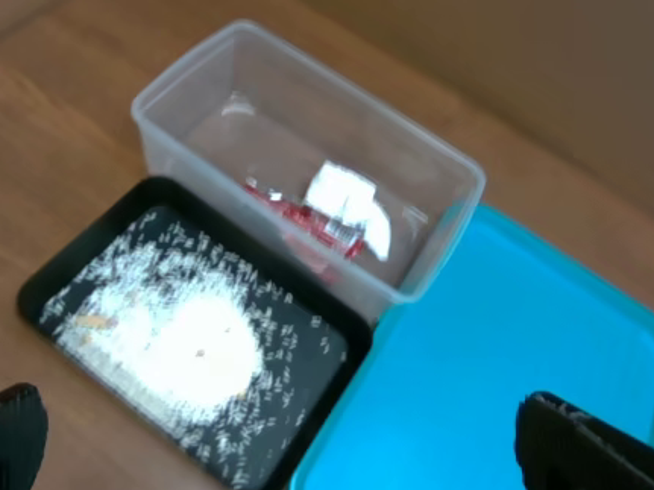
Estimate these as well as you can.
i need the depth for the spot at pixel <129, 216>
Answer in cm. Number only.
48.3

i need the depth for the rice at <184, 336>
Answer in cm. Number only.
45.1

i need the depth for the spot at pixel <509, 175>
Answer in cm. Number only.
66.7

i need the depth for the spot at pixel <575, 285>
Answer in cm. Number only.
60.0

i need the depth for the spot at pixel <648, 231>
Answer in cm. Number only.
68.5

